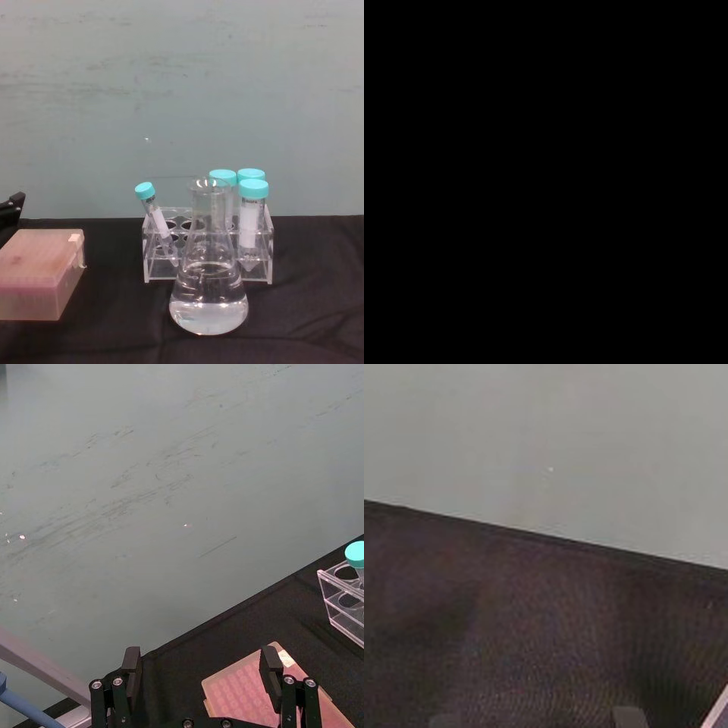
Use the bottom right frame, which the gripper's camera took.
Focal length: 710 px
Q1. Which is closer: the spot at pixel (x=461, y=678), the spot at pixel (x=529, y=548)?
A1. the spot at pixel (x=461, y=678)

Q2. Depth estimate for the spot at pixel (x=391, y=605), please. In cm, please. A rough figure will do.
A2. 26 centimetres

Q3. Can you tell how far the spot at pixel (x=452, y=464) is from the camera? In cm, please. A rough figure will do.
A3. 63 centimetres

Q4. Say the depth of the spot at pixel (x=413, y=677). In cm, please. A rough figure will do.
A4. 24 centimetres

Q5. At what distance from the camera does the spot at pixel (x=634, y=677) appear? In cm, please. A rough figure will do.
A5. 26 centimetres

